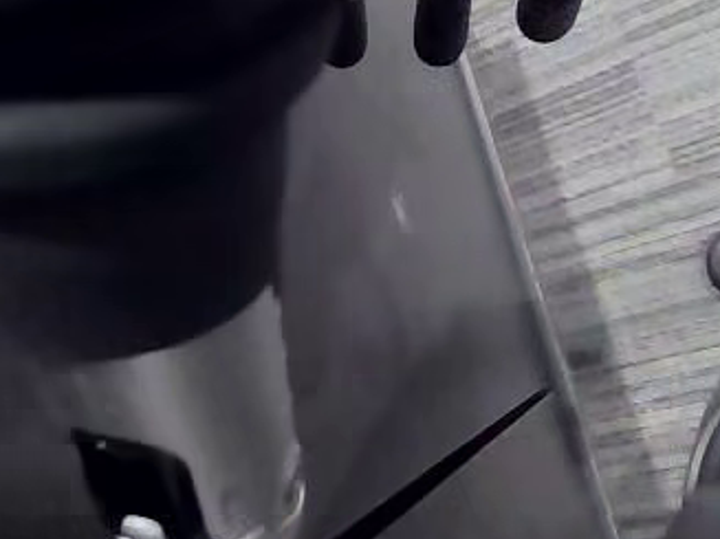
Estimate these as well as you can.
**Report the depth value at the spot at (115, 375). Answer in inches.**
3.0 in

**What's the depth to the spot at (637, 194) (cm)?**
63.2 cm

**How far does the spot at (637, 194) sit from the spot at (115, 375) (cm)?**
63.1 cm

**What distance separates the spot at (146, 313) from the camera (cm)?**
6.8 cm

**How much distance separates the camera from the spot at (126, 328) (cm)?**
7.1 cm

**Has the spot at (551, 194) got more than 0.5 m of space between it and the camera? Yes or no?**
yes

